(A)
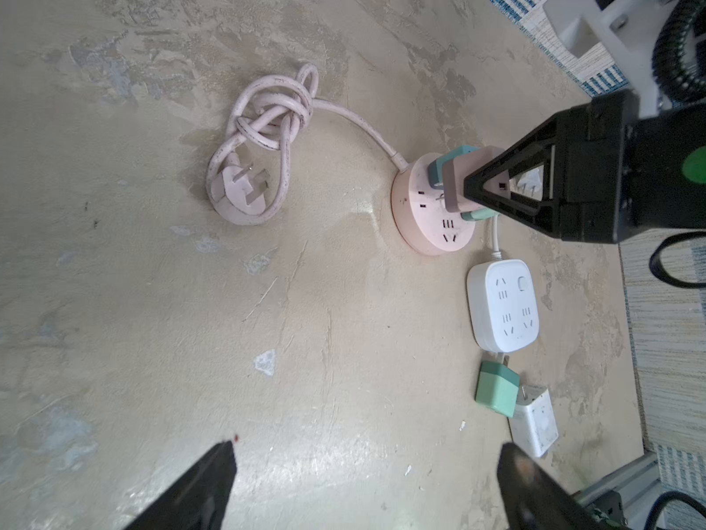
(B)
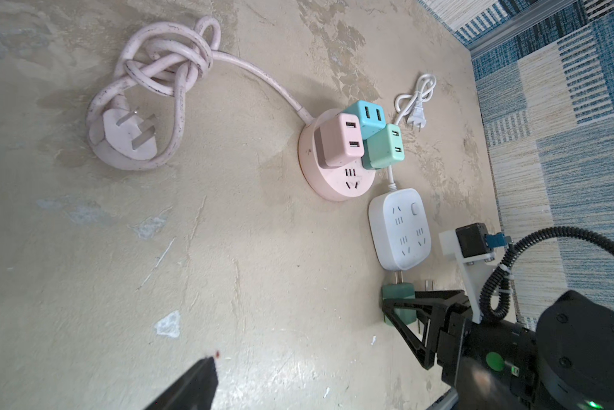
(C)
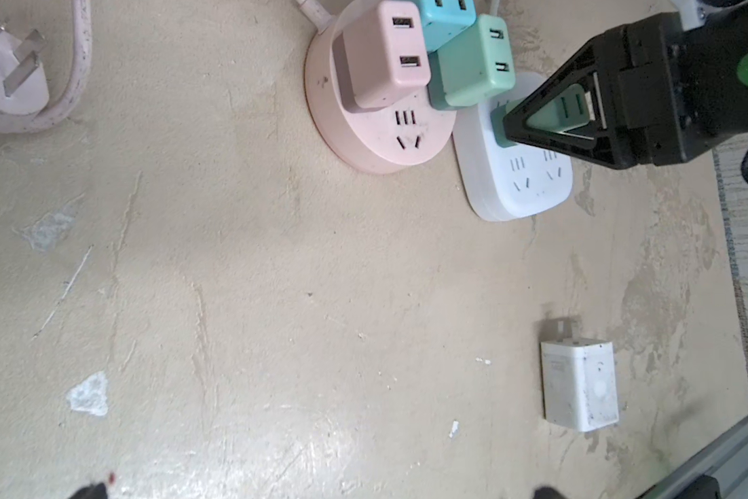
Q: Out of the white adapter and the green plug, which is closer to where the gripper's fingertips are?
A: green plug
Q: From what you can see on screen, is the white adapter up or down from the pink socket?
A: down
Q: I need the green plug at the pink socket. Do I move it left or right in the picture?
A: left
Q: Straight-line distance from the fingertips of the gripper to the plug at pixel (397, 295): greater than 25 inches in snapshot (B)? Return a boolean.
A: False
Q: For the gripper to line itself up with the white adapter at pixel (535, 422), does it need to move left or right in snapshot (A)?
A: right
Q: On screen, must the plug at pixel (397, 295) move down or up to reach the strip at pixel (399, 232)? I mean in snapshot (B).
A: up
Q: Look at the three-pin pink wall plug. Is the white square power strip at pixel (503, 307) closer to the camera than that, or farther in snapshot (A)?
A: farther
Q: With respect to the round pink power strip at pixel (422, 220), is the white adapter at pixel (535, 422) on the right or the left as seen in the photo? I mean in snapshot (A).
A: right
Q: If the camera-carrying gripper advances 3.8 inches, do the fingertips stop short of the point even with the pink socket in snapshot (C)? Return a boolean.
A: True
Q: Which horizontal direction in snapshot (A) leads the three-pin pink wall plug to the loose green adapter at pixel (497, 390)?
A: right
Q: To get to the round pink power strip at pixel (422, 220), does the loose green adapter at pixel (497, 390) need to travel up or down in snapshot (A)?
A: up
